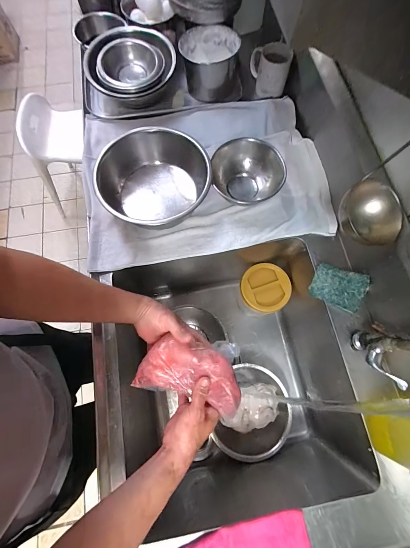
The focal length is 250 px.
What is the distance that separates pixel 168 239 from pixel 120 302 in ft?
0.675

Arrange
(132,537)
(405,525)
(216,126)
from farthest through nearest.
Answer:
(216,126)
(405,525)
(132,537)

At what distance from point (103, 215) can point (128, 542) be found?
0.578 metres

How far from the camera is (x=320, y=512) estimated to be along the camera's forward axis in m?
0.446

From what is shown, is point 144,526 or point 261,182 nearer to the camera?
point 144,526

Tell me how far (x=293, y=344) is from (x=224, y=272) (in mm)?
329

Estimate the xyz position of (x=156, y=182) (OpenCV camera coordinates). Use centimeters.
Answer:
(-12.3, -23.3, 64.5)

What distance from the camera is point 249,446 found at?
2.277 ft

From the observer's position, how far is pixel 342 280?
54.0 cm

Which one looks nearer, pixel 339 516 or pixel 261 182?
pixel 339 516

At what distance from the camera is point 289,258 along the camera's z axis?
0.706 metres

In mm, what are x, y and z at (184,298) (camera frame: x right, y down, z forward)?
(-72, 86, 877)

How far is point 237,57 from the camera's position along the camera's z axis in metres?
0.664

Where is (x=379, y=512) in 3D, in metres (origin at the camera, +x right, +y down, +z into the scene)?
(0.309, 0.421, 0.448)

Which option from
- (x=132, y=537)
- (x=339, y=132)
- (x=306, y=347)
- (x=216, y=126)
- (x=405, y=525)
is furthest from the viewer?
(x=306, y=347)

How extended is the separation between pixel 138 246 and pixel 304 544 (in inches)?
24.98

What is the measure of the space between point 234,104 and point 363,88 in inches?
13.11

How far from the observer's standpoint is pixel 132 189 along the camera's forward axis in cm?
64.8

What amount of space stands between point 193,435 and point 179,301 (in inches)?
19.39

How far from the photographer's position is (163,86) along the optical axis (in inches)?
25.46

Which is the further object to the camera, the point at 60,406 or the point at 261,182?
the point at 261,182

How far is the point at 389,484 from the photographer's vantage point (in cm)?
45.0

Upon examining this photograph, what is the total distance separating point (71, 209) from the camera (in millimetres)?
1531
